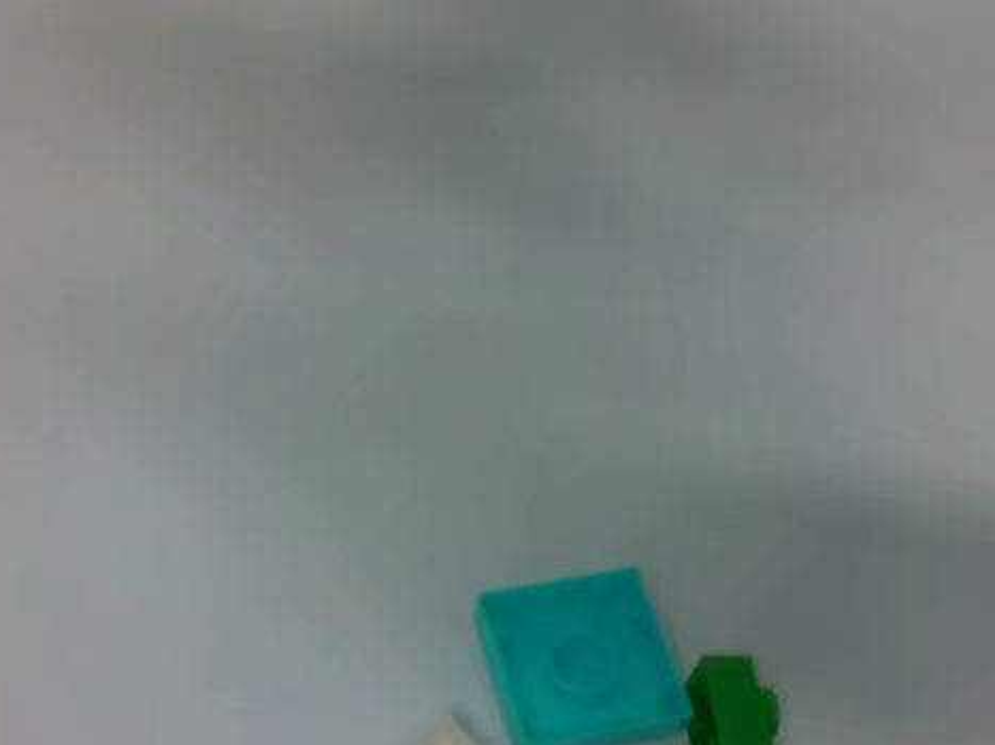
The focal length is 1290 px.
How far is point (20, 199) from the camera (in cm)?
29.3
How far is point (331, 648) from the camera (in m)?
0.240
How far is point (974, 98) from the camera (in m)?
0.352
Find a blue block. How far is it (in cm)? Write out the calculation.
Pixel: (582, 665)
Opposite edges: (495, 681), (668, 647)
Apparent span = √((668 − 495)² + (681 − 647)²) = 176 px
Physical span ≈ 3.3 cm
Distance = focal length × physical span / apparent span = 1290 × 3.3 / 176 = 24.2 cm
